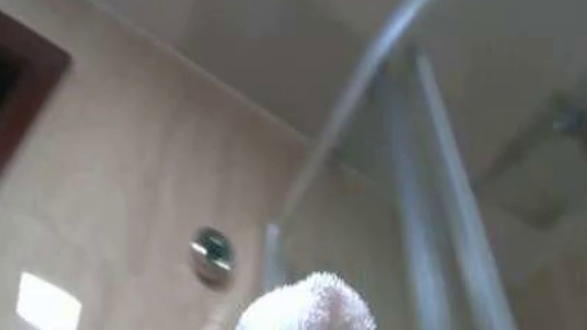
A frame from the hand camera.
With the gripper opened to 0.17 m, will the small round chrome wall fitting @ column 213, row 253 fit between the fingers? yes
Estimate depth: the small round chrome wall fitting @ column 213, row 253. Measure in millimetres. 935 mm
